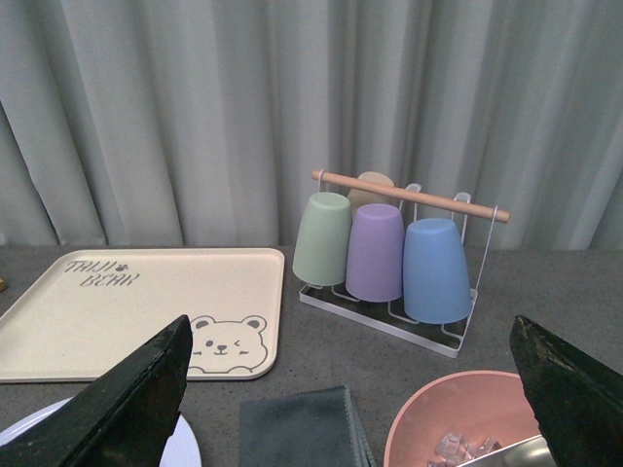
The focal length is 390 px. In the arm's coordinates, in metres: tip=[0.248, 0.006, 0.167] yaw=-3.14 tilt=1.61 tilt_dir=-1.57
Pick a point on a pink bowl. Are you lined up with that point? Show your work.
Pink bowl: pixel (458, 423)
Going straight down, the gripper lands: below the picture
Gap right in the picture ≈ 0.115 m
Gap up in the picture ≈ 0.148 m
Picture right, in the arm's axes = (cos(yaw), sin(yaw)) = (cos(-3.14), sin(-3.14)) = (-1.000, -0.002)
Picture up, in the arm's axes = (-sin(yaw), cos(yaw)) = (0.002, -1.000)
Move = gap right × picture right + gap up × picture up = 0.115 × (-1.000, -0.002) + 0.148 × (0.002, -1.000) = (-0.115, -0.148) m
Goal = tip + move = (0.248, 0.006) + (-0.115, -0.148) = (0.133, -0.142) m
Length of the move = √((-0.115)² + (-0.148)²) = 0.187 m
Lined up (within 0.02 m)? 0.187 ≥ 0.02, so no
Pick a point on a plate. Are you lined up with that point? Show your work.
Plate: pixel (186, 447)
Going straight down, the gripper lands: below the picture
Gap right in the picture ≈ -0.129 m
Gap up in the picture ≈ 0.139 m
Picture right, in the arm's axes = (cos(yaw), sin(yaw)) = (cos(-3.14), sin(-3.14)) = (-1.000, -0.002)
Picture up, in the arm's axes = (-sin(yaw), cos(yaw)) = (0.002, -1.000)
Move = gap right × picture right + gap up × picture up = -0.129 × (-1.000, -0.002) + 0.139 × (0.002, -1.000) = (0.129, -0.139) m
Goal = tip + move = (0.248, 0.006) + (0.129, -0.139) = (0.377, -0.133) m
Length of the move = √(0.129² + (-0.139)²) = 0.190 m
Lined up (within 0.02 m)? 0.190 ≥ 0.02, so no
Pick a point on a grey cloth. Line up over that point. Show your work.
Grey cloth: pixel (297, 428)
Going straight down, the gripper lands: below the picture
Gap right in the picture ≈ -0.031 m
Gap up in the picture ≈ 0.170 m
Picture right, in the arm's axes = (cos(yaw), sin(yaw)) = (cos(-3.14), sin(-3.14)) = (-1.000, -0.002)
Picture up, in the arm's axes = (-sin(yaw), cos(yaw)) = (0.002, -1.000)
Move = gap right × picture right + gap up × picture up = -0.031 × (-1.000, -0.002) + 0.170 × (0.002, -1.000) = (0.031, -0.170) m
Goal = tip + move = (0.248, 0.006) + (0.031, -0.170) = (0.279, -0.164) m
Length of the move = √(0.031² + (-0.170)²) = 0.173 m
Already lined up (within 0.02 m)? 0.173 ≥ 0.02, so no
